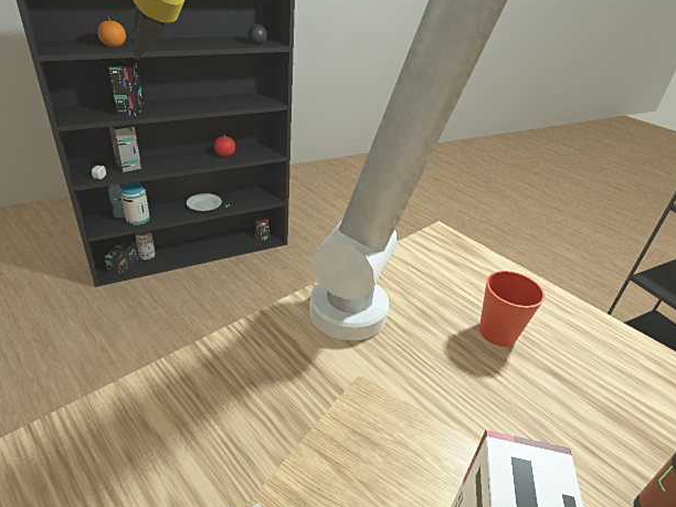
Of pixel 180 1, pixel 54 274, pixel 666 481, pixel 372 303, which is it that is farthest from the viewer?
pixel 54 274

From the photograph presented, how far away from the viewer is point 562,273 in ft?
7.312

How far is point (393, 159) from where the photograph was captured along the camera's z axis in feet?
1.793

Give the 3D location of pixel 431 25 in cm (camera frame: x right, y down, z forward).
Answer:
(9.1, -22.1, 46.4)

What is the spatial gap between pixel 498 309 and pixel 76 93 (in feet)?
5.273

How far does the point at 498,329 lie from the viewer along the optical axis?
2.306 feet

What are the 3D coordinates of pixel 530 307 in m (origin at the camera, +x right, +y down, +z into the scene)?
(0.268, 0.075, 0.663)

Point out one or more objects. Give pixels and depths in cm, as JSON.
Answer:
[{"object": "cup", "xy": [505, 315], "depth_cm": 68.0}]

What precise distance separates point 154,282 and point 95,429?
145.5 centimetres

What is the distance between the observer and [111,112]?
1.636 m

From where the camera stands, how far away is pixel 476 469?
0.359 metres

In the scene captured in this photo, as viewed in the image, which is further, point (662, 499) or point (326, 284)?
point (326, 284)

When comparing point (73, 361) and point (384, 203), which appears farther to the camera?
point (73, 361)

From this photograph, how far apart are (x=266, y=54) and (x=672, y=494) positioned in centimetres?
183.1

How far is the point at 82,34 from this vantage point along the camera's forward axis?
5.083ft

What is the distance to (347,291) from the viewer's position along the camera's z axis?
659 millimetres

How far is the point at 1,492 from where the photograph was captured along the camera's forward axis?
48.9 centimetres

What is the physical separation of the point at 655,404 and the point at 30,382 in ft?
5.409
